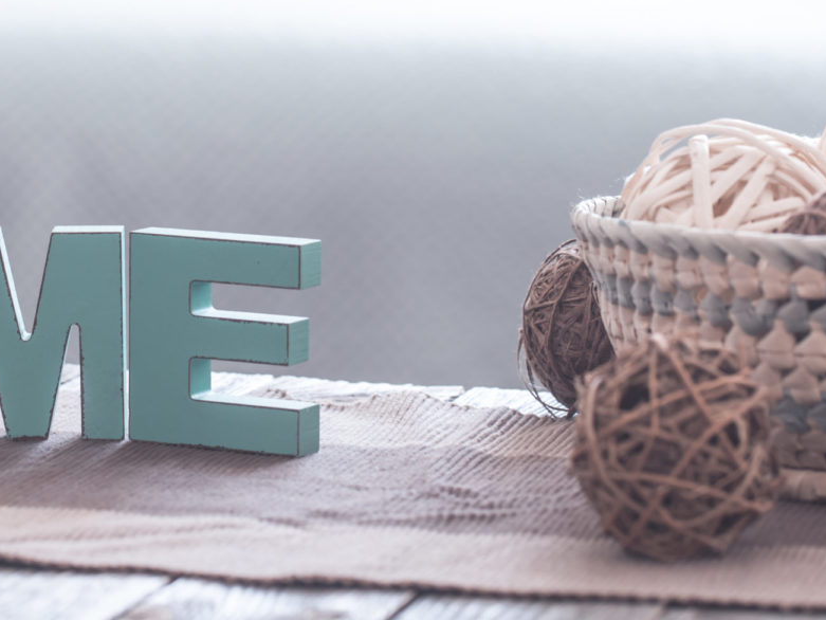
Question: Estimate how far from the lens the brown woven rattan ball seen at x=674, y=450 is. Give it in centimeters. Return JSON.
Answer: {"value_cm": 87.1}

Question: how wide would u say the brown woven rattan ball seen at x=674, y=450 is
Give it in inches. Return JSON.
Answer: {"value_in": 3.2}

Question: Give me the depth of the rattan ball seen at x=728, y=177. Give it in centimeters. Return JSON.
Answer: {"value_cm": 96.6}

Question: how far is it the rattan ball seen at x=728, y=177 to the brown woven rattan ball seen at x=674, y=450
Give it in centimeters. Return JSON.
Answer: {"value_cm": 14.0}

